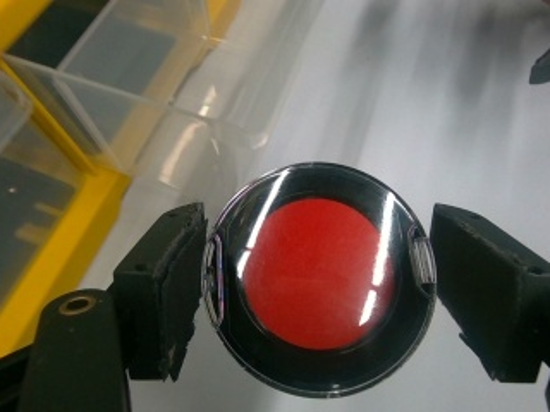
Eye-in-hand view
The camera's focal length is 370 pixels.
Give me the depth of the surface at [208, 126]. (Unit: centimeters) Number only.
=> 12.9
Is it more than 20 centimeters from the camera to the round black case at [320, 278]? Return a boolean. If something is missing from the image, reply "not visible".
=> False
